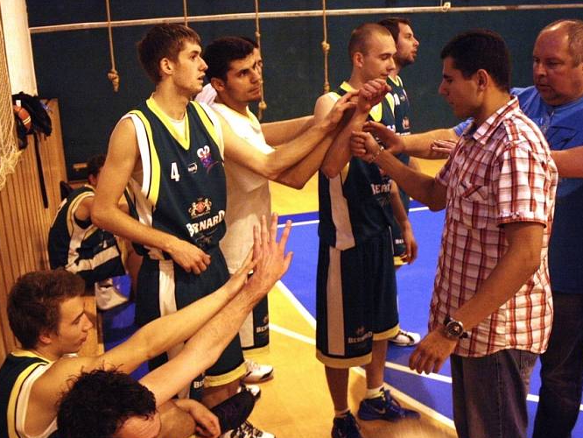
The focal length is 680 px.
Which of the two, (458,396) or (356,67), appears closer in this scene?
(458,396)

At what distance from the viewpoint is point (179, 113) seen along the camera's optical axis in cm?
275

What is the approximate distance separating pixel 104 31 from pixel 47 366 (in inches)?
297

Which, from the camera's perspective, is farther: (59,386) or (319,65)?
(319,65)

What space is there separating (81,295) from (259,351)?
52.5 inches

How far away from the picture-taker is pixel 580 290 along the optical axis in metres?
2.74

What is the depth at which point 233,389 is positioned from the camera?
10.4 ft

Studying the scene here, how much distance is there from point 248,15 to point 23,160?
544 centimetres

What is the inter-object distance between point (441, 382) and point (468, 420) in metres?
1.47

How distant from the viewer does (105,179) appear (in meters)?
2.62

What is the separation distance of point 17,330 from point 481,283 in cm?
153

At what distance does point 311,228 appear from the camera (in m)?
6.77

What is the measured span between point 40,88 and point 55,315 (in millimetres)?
7305

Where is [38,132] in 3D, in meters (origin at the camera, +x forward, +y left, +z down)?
(5.14, 1.92, -0.65)

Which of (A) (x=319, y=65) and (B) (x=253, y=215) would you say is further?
(A) (x=319, y=65)

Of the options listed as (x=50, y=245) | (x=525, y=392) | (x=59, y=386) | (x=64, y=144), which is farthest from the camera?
(x=64, y=144)

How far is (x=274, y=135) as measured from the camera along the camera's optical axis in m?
3.78

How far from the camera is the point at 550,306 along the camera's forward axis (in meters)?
2.34

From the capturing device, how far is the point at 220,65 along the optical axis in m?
3.18

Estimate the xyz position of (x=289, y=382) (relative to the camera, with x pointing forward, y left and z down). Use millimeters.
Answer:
(3882, 13, 931)

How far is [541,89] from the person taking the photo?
278 cm

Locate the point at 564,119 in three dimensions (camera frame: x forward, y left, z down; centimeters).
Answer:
(272, -108, -39)

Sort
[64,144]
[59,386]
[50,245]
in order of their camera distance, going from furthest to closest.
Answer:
[64,144], [50,245], [59,386]
